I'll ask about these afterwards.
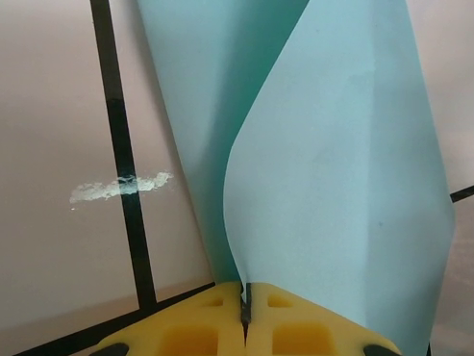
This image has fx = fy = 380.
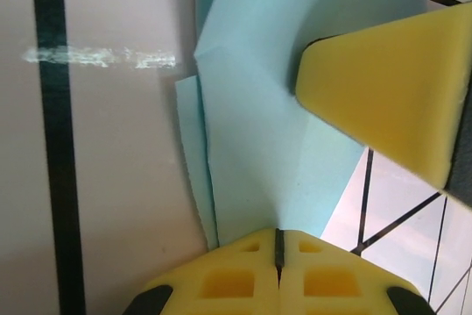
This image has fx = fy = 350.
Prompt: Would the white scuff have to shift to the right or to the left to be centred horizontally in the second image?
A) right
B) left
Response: A

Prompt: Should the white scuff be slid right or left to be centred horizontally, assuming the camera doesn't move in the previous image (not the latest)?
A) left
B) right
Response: B

